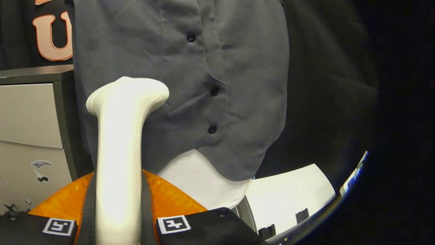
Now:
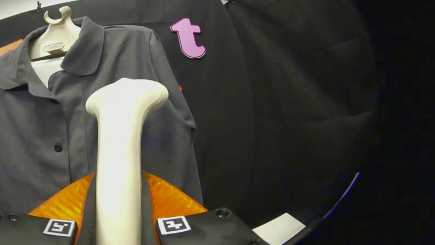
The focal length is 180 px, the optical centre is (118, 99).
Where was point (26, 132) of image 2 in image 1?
out of view
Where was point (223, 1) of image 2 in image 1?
out of view
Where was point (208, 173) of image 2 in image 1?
hidden
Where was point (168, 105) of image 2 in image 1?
out of view
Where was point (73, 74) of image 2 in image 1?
out of view
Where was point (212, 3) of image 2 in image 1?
out of view
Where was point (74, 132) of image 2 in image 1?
out of view
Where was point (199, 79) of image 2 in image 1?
hidden
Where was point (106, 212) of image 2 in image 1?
on the gripper
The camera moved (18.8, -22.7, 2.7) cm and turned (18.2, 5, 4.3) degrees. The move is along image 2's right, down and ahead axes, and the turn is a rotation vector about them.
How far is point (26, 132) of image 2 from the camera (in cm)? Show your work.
Match in image 1: out of view, so can't triangulate
Depth by eye ≈ 30.7 cm
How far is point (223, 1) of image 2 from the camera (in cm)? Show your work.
Match in image 1: out of view, so can't triangulate
Depth by eye ≈ 103.1 cm
